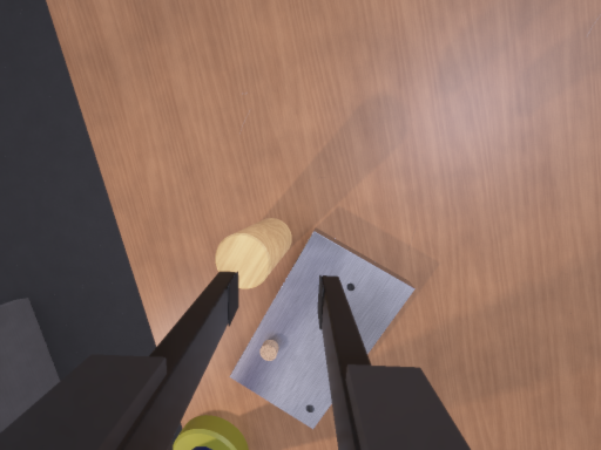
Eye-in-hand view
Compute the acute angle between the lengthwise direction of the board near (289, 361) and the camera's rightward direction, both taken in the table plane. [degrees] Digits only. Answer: 61
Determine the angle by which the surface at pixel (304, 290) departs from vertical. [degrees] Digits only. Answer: 90
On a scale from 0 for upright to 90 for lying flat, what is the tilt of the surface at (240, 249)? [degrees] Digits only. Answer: 90
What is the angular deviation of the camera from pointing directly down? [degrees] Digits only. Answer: 13
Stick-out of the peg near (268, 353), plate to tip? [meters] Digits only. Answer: 0.01
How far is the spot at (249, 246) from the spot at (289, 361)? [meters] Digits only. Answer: 0.15
